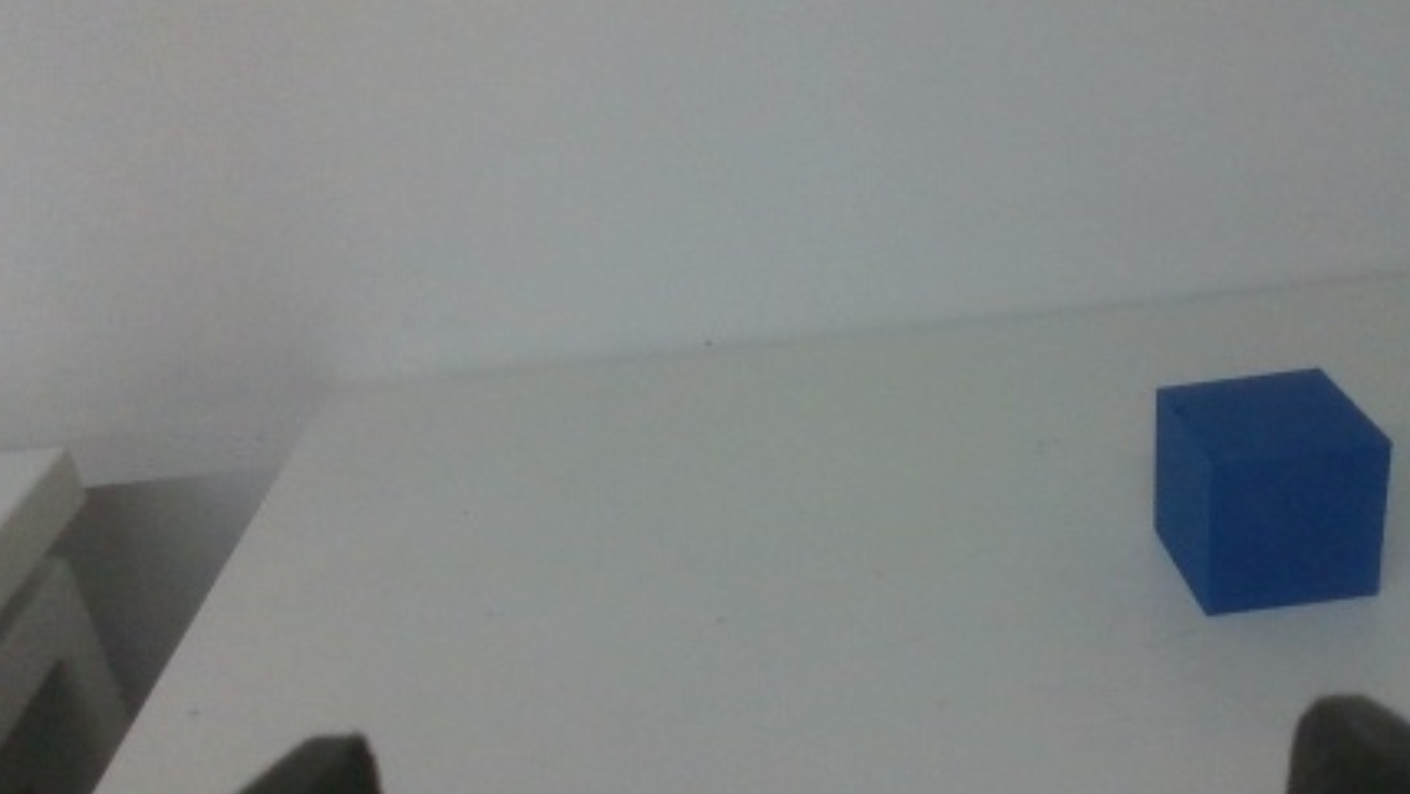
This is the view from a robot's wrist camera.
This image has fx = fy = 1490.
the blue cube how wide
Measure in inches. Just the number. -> 2.7
